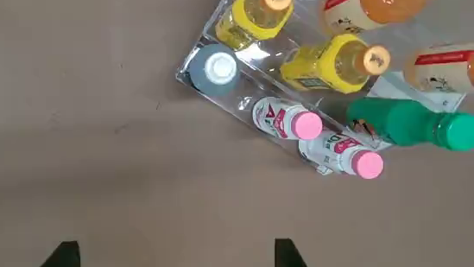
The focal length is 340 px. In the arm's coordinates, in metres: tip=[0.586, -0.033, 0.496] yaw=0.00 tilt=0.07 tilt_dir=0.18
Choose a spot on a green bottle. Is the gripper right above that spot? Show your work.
Green bottle: at (401, 121)
Spot straight below the gripper: (178, 127)
Error right in the image ≈ 0.293 m
Error up in the image ≈ 0.029 m
Image right, in the arm's axes = (cos(yaw), sin(yaw)) = (cos(0.00), sin(0.00)) = (1.000, 0.000)
Image up, in the arm's axes = (-sin(yaw), cos(yaw)) = (0.000, 1.000)
Move = error right * image right + error up * image up = 0.293 * (1.000, 0.000) + 0.029 * (0.000, 1.000) = (0.293, 0.029) m
Goal = tip + move = (0.586, -0.033) + (0.293, 0.029) = (0.879, -0.004) m
Distance to move = sqrt(0.293^2 + 0.029^2) = 0.294 m
Lined up (within 0.02 m)? 0.294 >= 0.02, so no
